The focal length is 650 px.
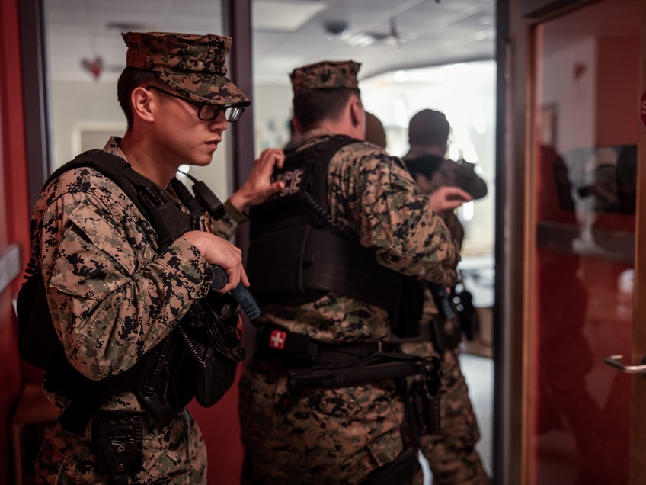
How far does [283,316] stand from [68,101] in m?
1.61

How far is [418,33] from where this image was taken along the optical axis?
607 centimetres

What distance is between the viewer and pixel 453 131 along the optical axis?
2574 mm

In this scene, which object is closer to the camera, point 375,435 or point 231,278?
point 231,278

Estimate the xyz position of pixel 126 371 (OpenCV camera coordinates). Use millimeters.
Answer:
(-364, 240, 1224)

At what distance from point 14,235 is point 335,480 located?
4.40 feet

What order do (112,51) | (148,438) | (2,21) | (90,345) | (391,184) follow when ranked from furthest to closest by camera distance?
(112,51) > (2,21) > (391,184) > (148,438) > (90,345)

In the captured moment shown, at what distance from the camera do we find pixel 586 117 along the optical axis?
2166 mm

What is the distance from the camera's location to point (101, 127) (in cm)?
195

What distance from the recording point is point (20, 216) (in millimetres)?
2220

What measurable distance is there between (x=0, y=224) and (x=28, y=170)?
0.27 metres

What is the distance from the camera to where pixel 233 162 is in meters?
2.31

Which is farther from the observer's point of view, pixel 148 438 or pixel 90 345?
pixel 148 438

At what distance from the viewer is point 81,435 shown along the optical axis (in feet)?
4.12

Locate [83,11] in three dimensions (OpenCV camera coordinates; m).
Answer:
(-1.90, -1.83, 5.21)

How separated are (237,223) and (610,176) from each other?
1.19m

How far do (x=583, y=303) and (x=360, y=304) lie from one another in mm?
937

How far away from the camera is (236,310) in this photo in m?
1.38

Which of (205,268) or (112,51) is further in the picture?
(112,51)

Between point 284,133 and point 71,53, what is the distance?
104 inches

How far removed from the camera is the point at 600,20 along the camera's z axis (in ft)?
6.67

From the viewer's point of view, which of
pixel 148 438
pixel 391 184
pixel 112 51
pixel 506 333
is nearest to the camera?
pixel 148 438

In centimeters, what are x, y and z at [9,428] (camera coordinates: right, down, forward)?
(-97, 57, 205)
